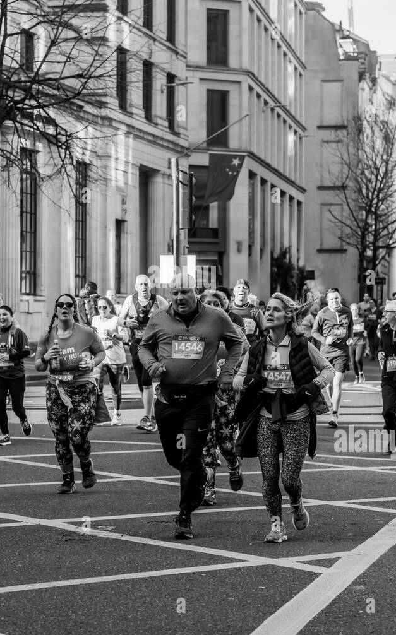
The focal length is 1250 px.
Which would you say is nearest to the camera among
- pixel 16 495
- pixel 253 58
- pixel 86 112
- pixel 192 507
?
pixel 192 507

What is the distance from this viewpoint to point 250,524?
9.21 m

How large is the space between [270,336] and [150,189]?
136 ft

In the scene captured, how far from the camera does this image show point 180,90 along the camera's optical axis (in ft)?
172

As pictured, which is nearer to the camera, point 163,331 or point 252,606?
point 252,606

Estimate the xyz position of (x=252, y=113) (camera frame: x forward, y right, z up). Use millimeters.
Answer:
(62427, 2718, 10226)

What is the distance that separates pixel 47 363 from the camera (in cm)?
1070

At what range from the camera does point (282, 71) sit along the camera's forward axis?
72.5 m

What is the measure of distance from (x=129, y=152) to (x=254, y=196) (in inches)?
716

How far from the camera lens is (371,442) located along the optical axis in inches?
602

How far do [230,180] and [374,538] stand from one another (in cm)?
4109

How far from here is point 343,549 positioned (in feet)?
26.6

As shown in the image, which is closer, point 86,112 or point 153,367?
point 153,367

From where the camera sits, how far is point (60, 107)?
97.9 feet

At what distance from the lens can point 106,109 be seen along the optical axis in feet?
135

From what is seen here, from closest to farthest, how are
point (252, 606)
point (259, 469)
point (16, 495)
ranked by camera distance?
1. point (252, 606)
2. point (16, 495)
3. point (259, 469)

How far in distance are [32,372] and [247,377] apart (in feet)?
71.4

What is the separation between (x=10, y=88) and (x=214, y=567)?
72.8 ft

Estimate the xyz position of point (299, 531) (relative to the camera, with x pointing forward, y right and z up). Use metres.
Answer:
(8.87, 0.72, -1.52)

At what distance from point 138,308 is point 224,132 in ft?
149

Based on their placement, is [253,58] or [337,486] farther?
[253,58]

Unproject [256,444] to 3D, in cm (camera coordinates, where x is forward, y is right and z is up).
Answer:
(861, 40, -88)

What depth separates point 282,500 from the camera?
412 inches
